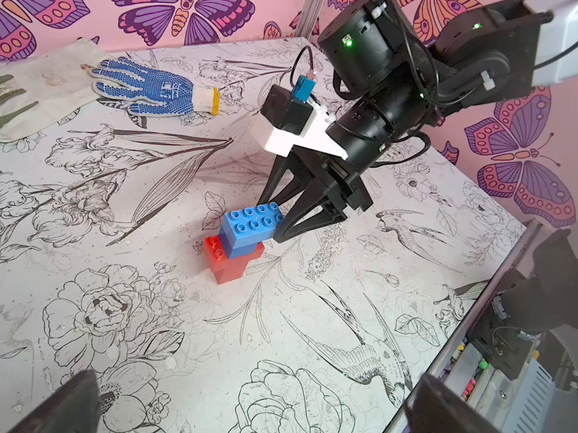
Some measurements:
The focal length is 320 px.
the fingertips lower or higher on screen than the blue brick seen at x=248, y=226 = lower
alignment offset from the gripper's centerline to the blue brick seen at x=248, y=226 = 1 centimetre to the left, 8 centimetres down
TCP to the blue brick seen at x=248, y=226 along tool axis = 23 centimetres
